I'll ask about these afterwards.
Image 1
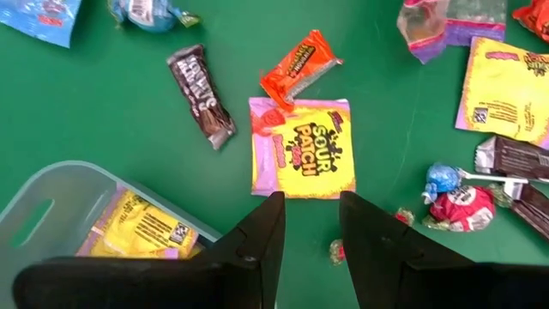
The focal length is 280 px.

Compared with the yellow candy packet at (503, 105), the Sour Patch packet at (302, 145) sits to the left in the photo.
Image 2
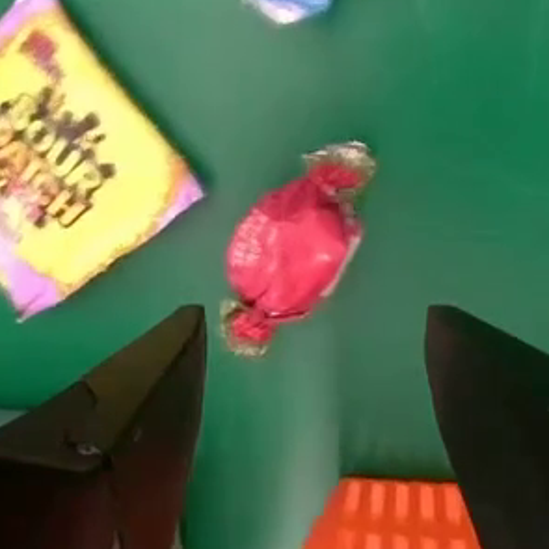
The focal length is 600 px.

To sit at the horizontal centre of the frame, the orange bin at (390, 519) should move left.
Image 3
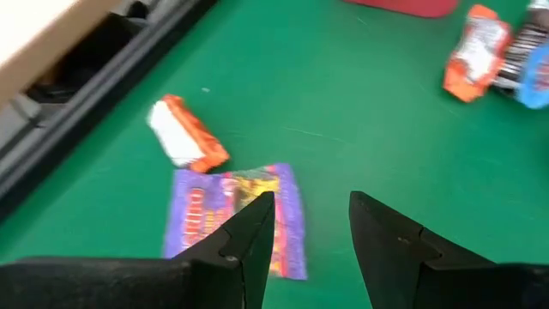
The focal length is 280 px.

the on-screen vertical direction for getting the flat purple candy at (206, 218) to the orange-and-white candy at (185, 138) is up
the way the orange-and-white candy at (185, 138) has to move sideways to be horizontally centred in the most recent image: right.
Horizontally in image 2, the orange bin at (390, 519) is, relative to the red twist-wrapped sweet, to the right.
